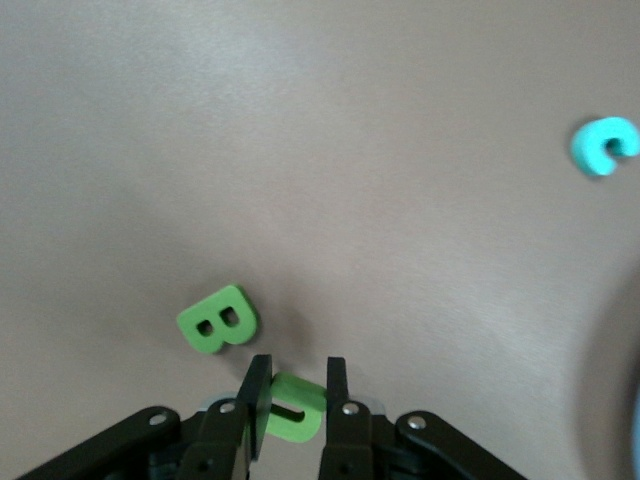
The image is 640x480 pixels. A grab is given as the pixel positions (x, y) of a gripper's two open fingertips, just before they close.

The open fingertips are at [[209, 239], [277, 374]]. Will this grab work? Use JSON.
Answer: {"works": true}

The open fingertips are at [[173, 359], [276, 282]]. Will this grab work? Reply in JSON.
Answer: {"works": true}

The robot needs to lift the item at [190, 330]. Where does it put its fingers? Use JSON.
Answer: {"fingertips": [[195, 273], [248, 363]]}

